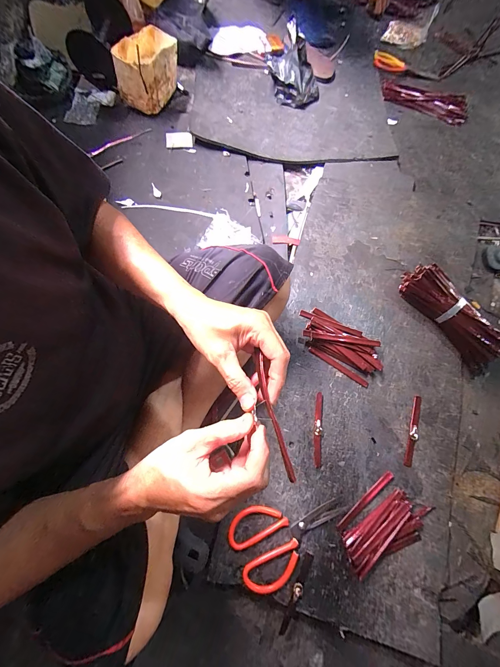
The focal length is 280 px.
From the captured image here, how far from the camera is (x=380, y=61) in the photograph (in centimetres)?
92.3

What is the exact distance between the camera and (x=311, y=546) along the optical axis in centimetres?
49.8

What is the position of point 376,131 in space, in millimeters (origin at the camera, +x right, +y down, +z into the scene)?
(377, -599, 817)

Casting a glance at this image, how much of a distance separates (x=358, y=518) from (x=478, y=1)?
70.65 inches

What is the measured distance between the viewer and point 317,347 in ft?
1.992

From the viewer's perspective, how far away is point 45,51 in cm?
68.5

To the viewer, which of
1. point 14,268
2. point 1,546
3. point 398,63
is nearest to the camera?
point 14,268

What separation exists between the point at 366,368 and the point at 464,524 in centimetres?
34.1

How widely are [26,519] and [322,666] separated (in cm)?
54.2

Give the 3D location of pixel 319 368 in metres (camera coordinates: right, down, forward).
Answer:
(0.152, 0.076, 0.602)

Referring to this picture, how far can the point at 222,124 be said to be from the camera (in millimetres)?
780

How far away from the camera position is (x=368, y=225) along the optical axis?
2.345 ft

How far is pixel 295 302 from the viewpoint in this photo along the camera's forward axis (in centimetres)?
64.4

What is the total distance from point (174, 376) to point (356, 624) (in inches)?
20.40

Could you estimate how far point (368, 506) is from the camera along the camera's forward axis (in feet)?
1.724

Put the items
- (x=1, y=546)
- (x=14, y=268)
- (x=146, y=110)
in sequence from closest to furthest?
(x=14, y=268) < (x=1, y=546) < (x=146, y=110)

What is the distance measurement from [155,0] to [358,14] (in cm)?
69.5

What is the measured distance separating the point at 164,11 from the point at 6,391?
1.135 metres

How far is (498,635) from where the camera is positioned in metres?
0.505

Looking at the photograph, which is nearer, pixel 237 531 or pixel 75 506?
pixel 75 506

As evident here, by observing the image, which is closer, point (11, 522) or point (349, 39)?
point (11, 522)

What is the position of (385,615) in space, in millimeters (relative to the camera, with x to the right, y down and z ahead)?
(229, 476, 464)

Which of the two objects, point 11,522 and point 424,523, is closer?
point 11,522
